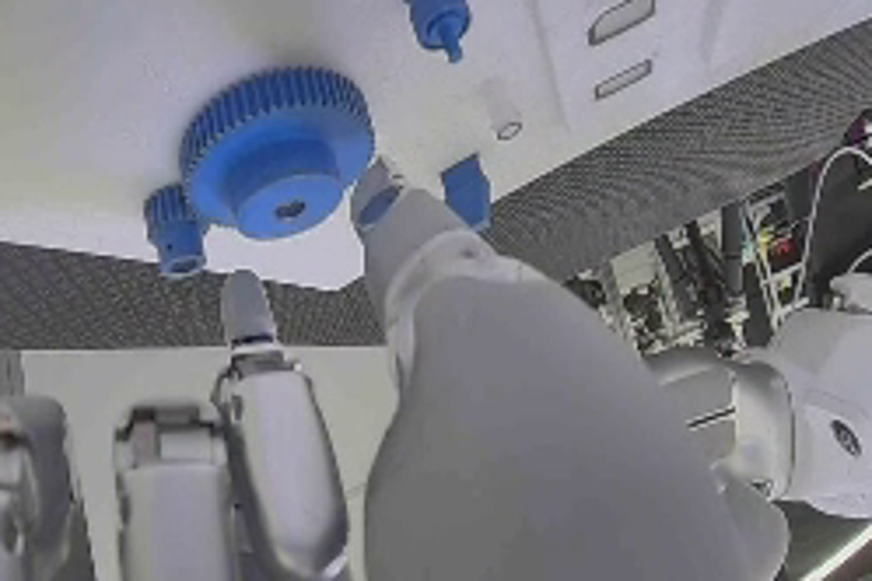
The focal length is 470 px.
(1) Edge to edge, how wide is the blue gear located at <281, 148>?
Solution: 5.8 centimeters
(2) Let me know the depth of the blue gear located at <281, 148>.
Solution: 12.9 centimeters
